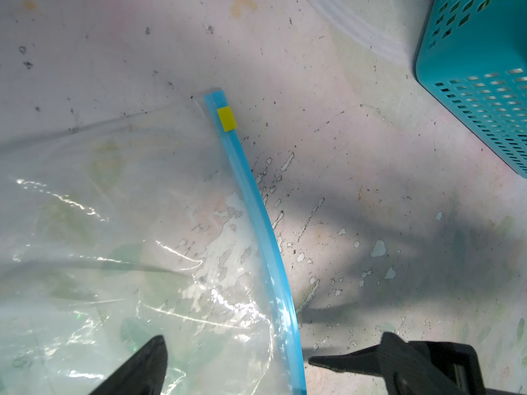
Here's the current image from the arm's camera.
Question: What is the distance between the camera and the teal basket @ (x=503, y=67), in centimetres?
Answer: From the viewpoint of this photo, the teal basket @ (x=503, y=67) is 15.8 centimetres away.

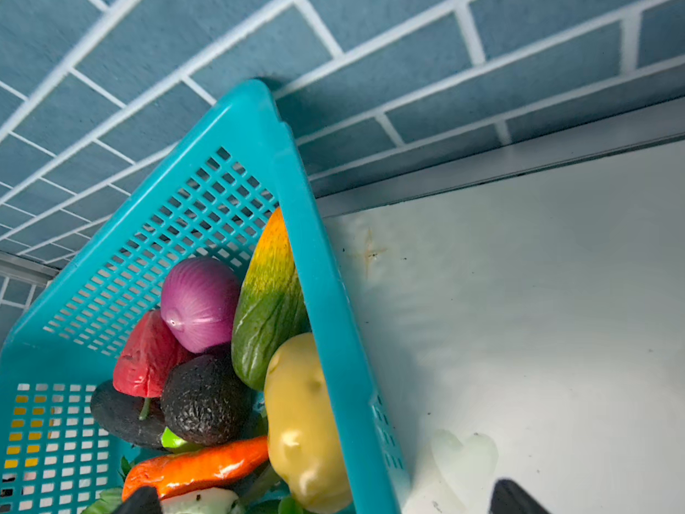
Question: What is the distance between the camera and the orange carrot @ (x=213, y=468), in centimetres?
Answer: From the viewpoint of this photo, the orange carrot @ (x=213, y=468) is 24.1 centimetres away.

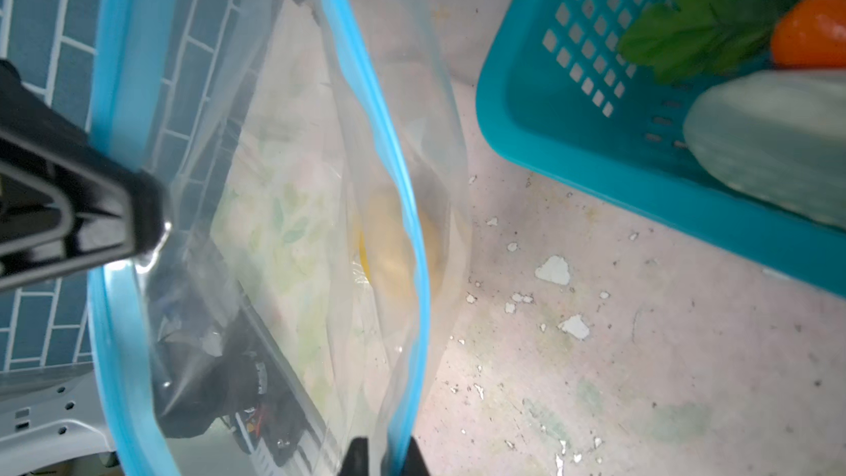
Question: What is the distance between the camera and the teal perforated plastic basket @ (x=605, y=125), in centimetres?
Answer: From the viewpoint of this photo, the teal perforated plastic basket @ (x=605, y=125) is 19.9 centimetres away.

